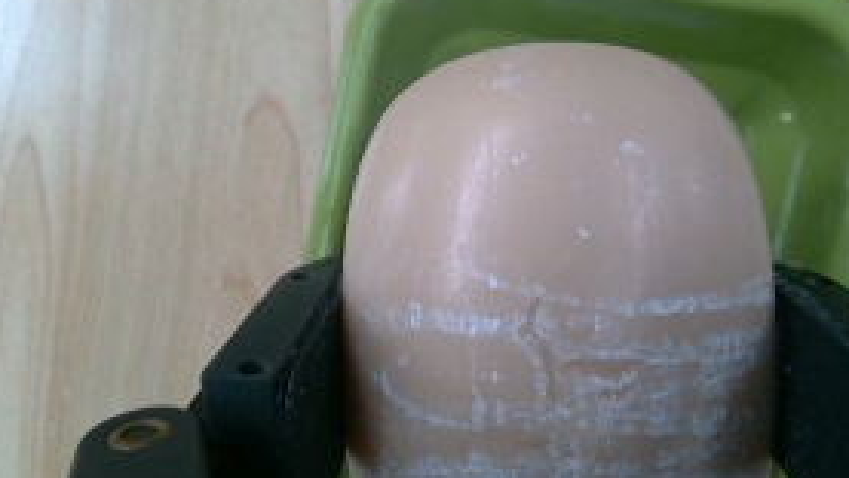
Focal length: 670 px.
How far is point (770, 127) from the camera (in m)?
0.12
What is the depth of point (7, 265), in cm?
16.8
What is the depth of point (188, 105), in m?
0.16
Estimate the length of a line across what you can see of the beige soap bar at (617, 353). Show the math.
True span ~ 4.8 cm
Endpoints: (350, 353), (770, 353)
Apparent span = 770 - 350 = 420 px
